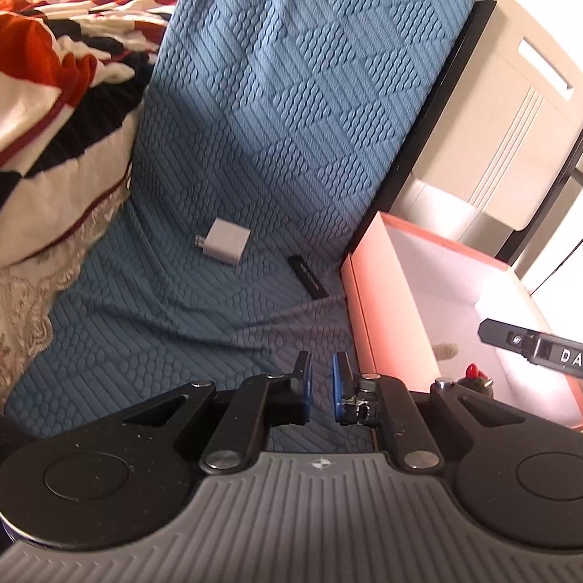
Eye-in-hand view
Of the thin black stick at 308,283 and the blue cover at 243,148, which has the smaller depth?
blue cover

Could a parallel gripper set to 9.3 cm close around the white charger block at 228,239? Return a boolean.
True

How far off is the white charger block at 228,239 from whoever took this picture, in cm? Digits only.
43.7

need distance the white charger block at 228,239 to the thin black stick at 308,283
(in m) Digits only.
0.129

